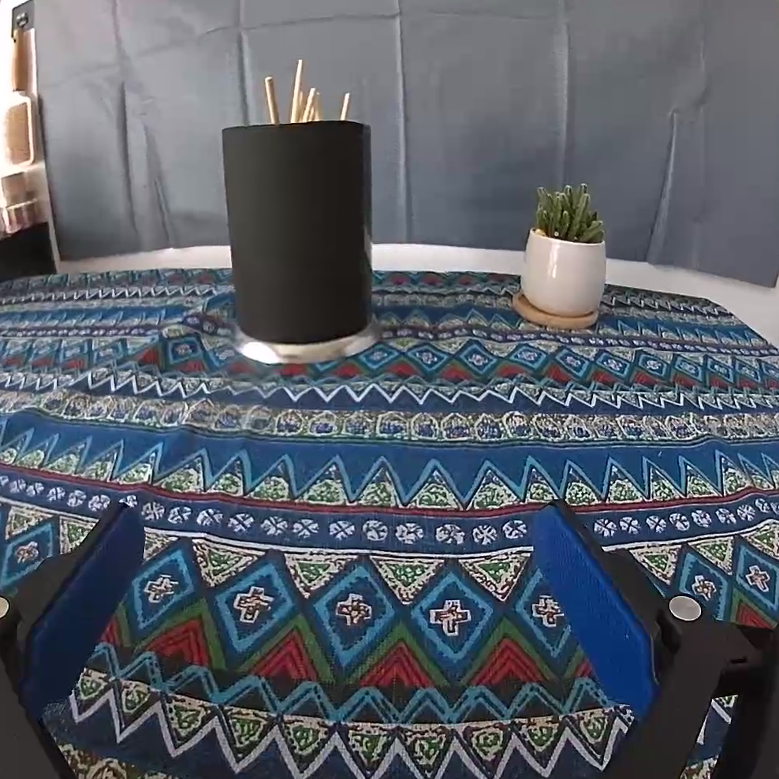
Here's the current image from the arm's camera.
comparing the tall black utensil holder near (296,181) and the succulent near (563,214), the one that's actually smaller is the succulent.
Along the image's vertical axis, the tall black utensil holder near (296,181) is displaced from the round wooden coaster near (523,306) in this direction: up.
Carrying the round wooden coaster near (523,306) to the tall black utensil holder near (296,181) means a horizontal move to the left in the frame.
Left/right direction to push the succulent near (563,214) to the tall black utensil holder near (296,181): left.
To place the potted cactus near (563,277) at the tall black utensil holder near (296,181), the robot would have to move it horizontally to the left in the image.
